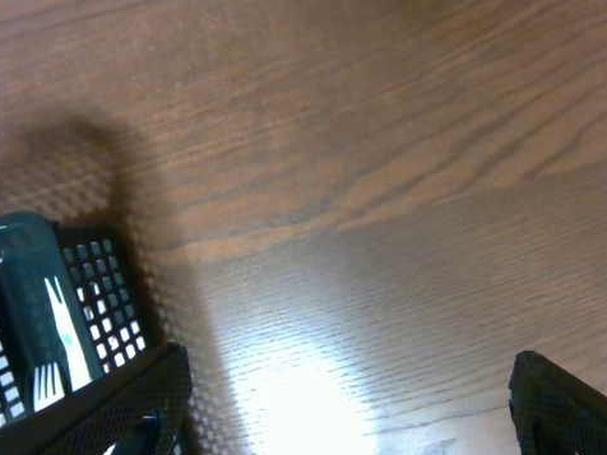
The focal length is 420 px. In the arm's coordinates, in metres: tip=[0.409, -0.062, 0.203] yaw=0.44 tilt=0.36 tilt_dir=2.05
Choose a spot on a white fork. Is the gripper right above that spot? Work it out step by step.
White fork: at (49, 390)
Where the gripper would land: (352, 255)
Error right in the picture: about -0.232 m
Error up in the picture: about -0.104 m
Picture right, in the arm's axes = (cos(yaw), sin(yaw)) = (cos(0.44), sin(0.44)) = (0.905, 0.426)
Picture up, in the arm's axes = (-sin(yaw), cos(yaw)) = (-0.426, 0.905)
Move = error right * picture right + error up * picture up = -0.232 * (0.905, 0.426) + (-0.104) * (-0.426, 0.905) = (-0.166, -0.193) m
New position = tip + move = (0.409, -0.062) + (-0.166, -0.193) = (0.243, -0.255) m
Distance to move = sqrt((-0.166)^2 + (-0.193)^2) = 0.255 m
Lined up (within 0.02 m)? 0.255 >= 0.02, so no
